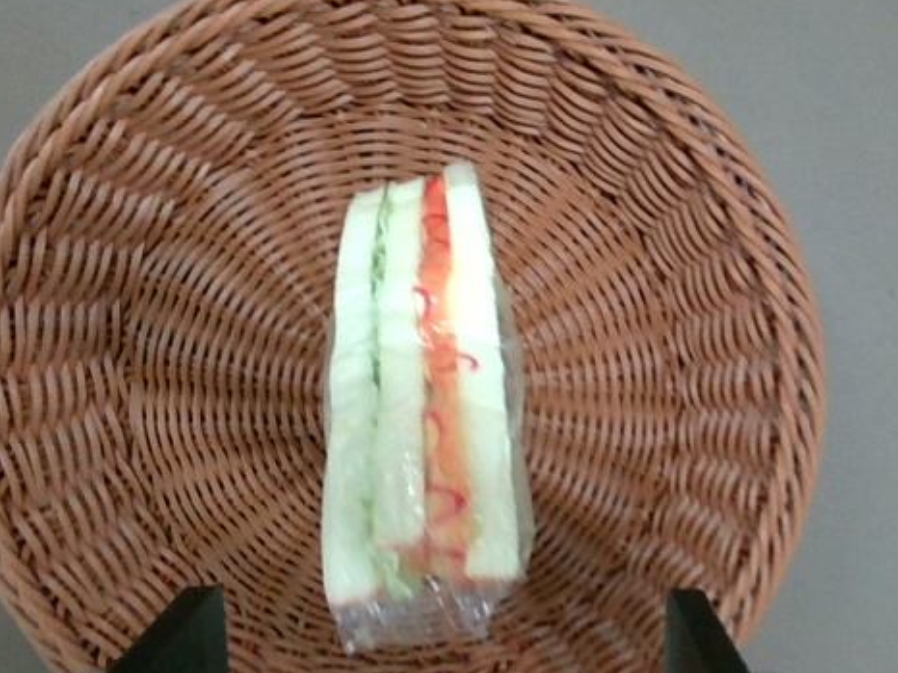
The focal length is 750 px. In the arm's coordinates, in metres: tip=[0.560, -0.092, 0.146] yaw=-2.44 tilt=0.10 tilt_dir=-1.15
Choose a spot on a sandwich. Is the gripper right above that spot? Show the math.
Sandwich: at (421, 409)
Going straight down, the gripper lands at: (453, 577)
Gap right in the picture ≈ -0.009 m
Gap up in the picture ≈ 0.037 m
Picture right, in the arm's axes = (cos(yaw), sin(yaw)) = (cos(-2.44), sin(-2.44)) = (-0.764, -0.645)
Picture up, in the arm's axes = (-sin(yaw), cos(yaw)) = (0.645, -0.764)
Move = gap right × picture right + gap up × picture up = -0.009 × (-0.764, -0.645) + 0.037 × (0.645, -0.764) = (0.031, -0.022) m
Goal = tip + move = (0.560, -0.092) + (0.031, -0.022) = (0.591, -0.114) m
Distance to move = √(0.031² + (-0.022)²) = 0.038 m
Lined up (within 0.02 m)? 0.038 ≥ 0.02, so no
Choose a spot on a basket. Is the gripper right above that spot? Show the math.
Basket: at (116, 274)
Going straight down, the gripper lands at: (453, 577)
Gap right in the picture ≈ -0.129 m
Gap up in the picture ≈ 0.077 m
Picture right, in the arm's axes = (cos(yaw), sin(yaw)) = (cos(-2.44), sin(-2.44)) = (-0.764, -0.645)
Picture up, in the arm's axes = (-sin(yaw), cos(yaw)) = (0.645, -0.764)
Move = gap right × picture right + gap up × picture up = -0.129 × (-0.764, -0.645) + 0.077 × (0.645, -0.764) = (0.148, 0.024) m
Goal = tip + move = (0.560, -0.092) + (0.148, 0.024) = (0.708, -0.068) m
Distance to move = √(0.148² + 0.024²) = 0.150 m
Lined up (within 0.02 m)? 0.150 ≥ 0.02, so no
